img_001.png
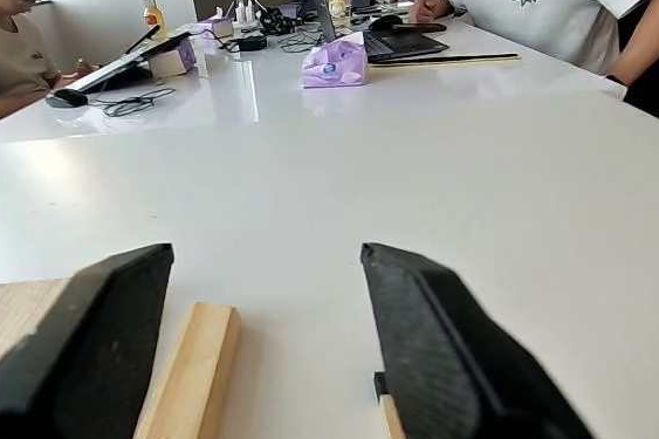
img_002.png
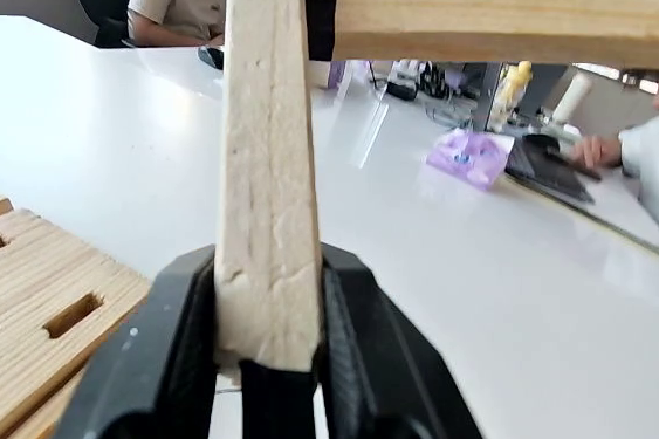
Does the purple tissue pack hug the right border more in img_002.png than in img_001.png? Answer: yes
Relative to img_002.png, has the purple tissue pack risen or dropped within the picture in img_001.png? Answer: risen
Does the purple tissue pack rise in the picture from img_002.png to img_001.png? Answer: yes
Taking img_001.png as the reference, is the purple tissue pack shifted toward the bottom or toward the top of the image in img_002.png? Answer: toward the bottom
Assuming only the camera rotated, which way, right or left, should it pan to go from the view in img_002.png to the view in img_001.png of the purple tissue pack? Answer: right
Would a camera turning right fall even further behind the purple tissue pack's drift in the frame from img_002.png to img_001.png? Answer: yes
